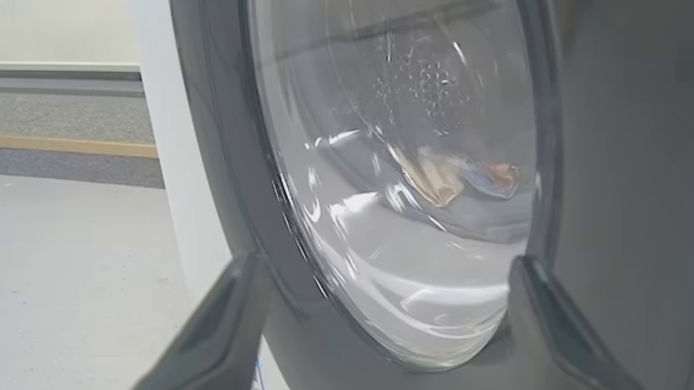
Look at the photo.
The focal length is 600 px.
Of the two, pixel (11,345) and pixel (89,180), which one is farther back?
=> pixel (89,180)
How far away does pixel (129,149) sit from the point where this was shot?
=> 144 cm
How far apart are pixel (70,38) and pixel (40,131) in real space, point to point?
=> 34 cm
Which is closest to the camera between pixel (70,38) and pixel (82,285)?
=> pixel (82,285)
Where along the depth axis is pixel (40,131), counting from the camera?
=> 155 cm
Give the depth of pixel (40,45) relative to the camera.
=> 179 cm
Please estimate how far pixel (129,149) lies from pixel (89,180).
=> 16 cm
